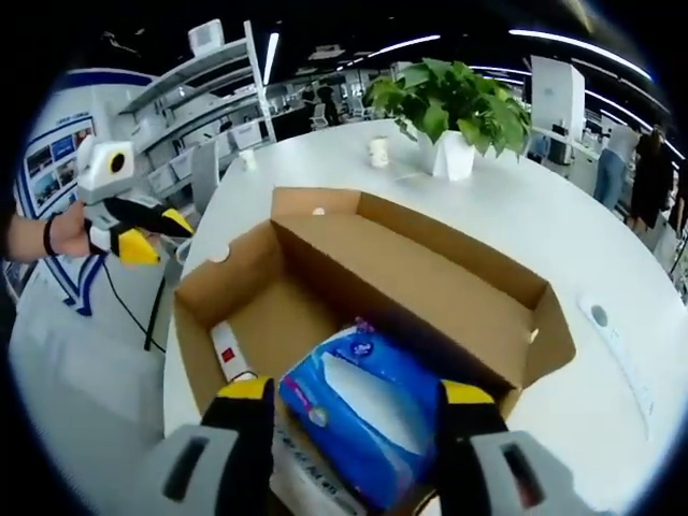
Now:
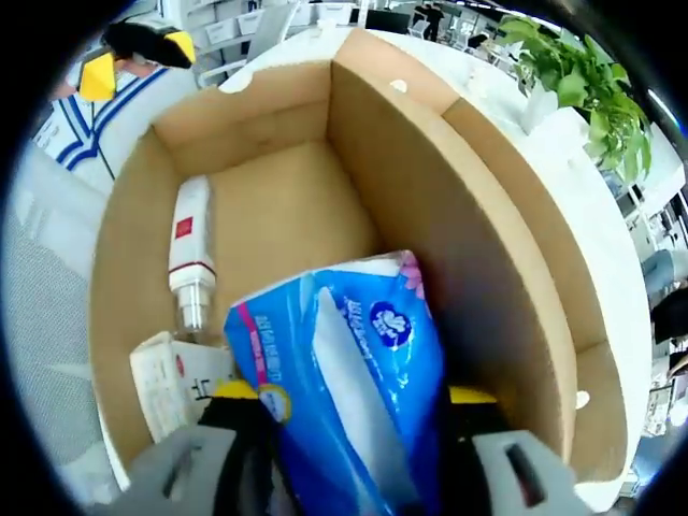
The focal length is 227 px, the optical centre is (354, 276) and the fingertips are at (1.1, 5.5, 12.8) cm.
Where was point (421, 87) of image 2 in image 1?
[334, 202]
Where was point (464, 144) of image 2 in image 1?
[379, 228]
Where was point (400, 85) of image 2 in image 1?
[319, 211]
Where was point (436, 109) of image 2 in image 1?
[351, 209]
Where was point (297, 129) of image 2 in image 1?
[268, 270]
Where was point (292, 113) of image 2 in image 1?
[261, 260]
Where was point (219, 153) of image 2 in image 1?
[226, 302]
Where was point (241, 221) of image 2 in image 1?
[261, 342]
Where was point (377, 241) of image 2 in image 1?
[345, 315]
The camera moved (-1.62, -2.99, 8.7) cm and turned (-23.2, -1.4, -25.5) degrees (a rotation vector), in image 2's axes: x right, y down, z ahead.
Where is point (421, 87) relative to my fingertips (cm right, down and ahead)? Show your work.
Match in image 1: (334, 202)
Lens distortion: too large to triangulate
Depth by eye ≈ 16.1 cm
Right of the camera ≈ 6.8 cm
Down from the camera ≈ -19.0 cm
Offset = (right, down, depth) - fingertips = (6.8, -19.0, 16.1) - (1.1, 5.5, 12.8) = (5.7, -24.5, 3.3) cm
Would closing now pinch that exact spot? no
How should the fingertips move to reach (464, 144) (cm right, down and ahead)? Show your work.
Match in image 1: (379, 228)
Lens distortion: too large to triangulate
Depth by eye ≈ 17.4 cm
Right of the camera ≈ 10.8 cm
Down from the camera ≈ -12.8 cm
Offset = (right, down, depth) - fingertips = (10.8, -12.8, 17.4) - (1.1, 5.5, 12.8) = (9.7, -18.3, 4.6) cm
Would closing now pinch that exact spot? no
